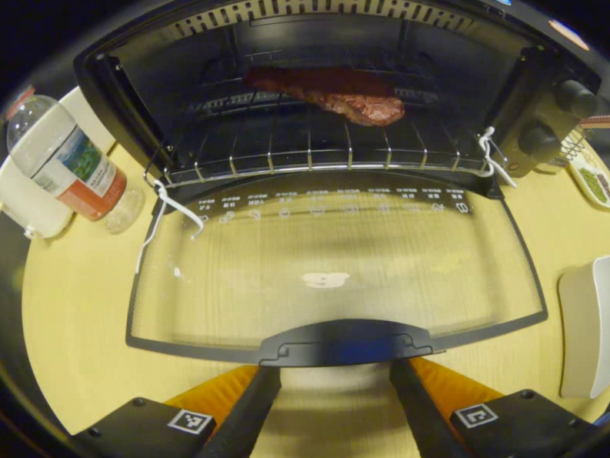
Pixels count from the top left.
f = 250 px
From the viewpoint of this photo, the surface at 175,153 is 17.2 cm away.
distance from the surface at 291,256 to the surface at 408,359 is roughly 10.8 cm
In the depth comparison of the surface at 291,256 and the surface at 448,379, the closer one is the surface at 448,379.
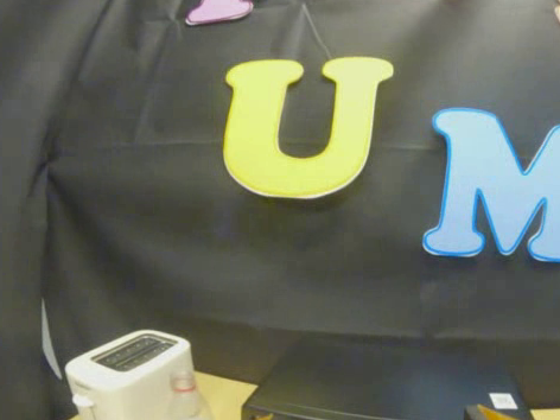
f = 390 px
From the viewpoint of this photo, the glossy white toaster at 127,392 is 47.0 cm away.
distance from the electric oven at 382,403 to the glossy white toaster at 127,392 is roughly 36.6 cm
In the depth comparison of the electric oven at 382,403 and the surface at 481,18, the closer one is the electric oven at 382,403.
